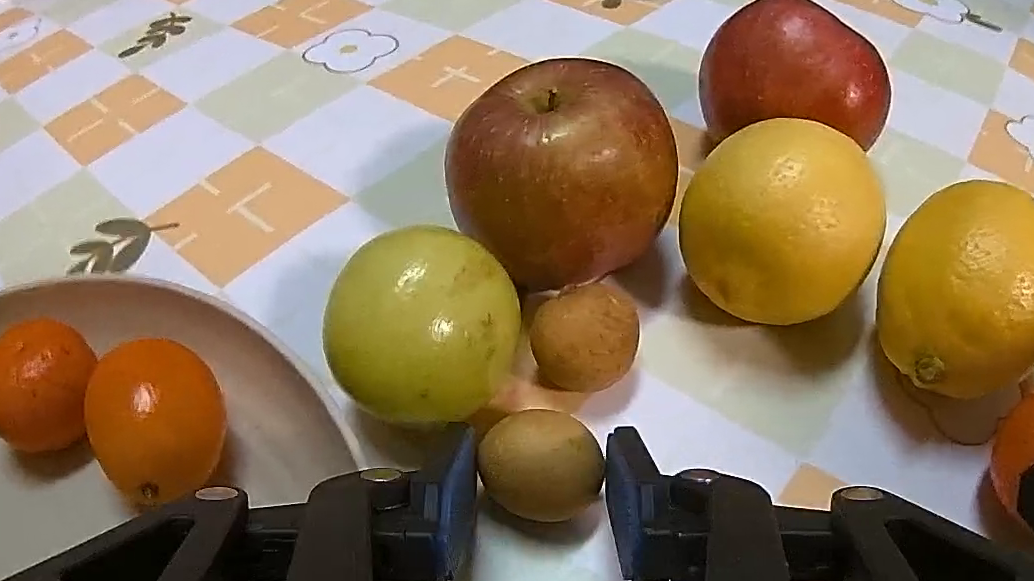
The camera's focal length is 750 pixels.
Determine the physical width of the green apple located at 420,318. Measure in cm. ~4.5 centimetres.
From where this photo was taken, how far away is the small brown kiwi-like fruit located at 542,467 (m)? ~0.153 metres.
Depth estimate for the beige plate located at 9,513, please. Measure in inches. ~6.1 inches.
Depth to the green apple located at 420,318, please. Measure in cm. ~16.3 centimetres.
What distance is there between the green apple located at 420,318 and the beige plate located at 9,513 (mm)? ~128 millimetres.
